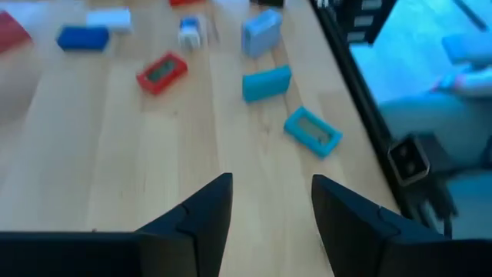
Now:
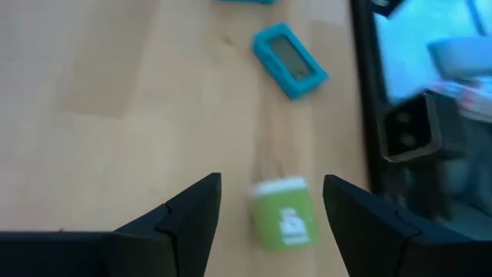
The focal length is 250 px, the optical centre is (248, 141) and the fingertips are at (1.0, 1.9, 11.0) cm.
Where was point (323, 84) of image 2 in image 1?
[340, 140]
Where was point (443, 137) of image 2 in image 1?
[429, 162]
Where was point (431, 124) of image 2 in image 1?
[421, 154]
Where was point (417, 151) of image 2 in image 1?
[419, 175]
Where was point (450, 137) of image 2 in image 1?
[437, 160]
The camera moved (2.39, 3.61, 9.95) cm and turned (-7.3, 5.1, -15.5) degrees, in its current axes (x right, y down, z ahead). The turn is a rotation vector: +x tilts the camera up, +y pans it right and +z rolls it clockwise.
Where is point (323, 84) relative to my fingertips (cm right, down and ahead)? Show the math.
Same point in image 1: (340, 140)
Lens distortion: small
Without the rotation = (340, 140) rotated by (7.3, -5.1, 15.5) degrees = (317, 130)
Parallax in y = 130 - 84 = 46 px
Pixels from centre = 130 - 141 = -11 px
Depth = (focal length * move down - pixels from centre * move ahead) / parallax = (250 * 3.61 - (-11) * 9.95) / 46 = (902.5 - (-109.45)) / 46 = 1011.95 / 46 = 22.0 cm
Right of the camera = (x - centre x) * depth / focal length = (323 - 248) * 22.0 / 250 = 6.6 cm
Down from the camera = (y - centre y) * depth / focal length = (84 - 141) * 22.0 / 250 = -5.0 cm
From the fingertips = (right, down, depth) - fingertips = (6.6, -5.0, 22.0) - (1.0, 1.9, 11.0) = (5.6, -6.9, 11.0) cm
Between the fingers? no
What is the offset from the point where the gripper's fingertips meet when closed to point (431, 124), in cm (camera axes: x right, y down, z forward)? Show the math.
Same point in image 1: (421, 154)
Lens distortion: small
Without the rotation = (421, 154) rotated by (7.3, -5.1, 15.5) degrees = (384, 163)
Parallax in x = 384 - 431 = -47 px
Pixels from centre = 384 - 248 = 136 px
Depth = (focal length * move right - pixels from centre * move ahead) / parallax = (250 * 2.39 - 136 * 9.95) / (-47) = (597.5 - 1353.2) / (-47) = -755.7 / (-47) = 16.1 cm
Right of the camera ≈ 12.0 cm
Down from the camera ≈ -1.1 cm
From the fingertips = (right, down, depth) - fingertips = (12.0, -1.1, 16.1) - (1.0, 1.9, 11.0) = (11.0, -3.0, 5.1) cm
Between the fingers? no
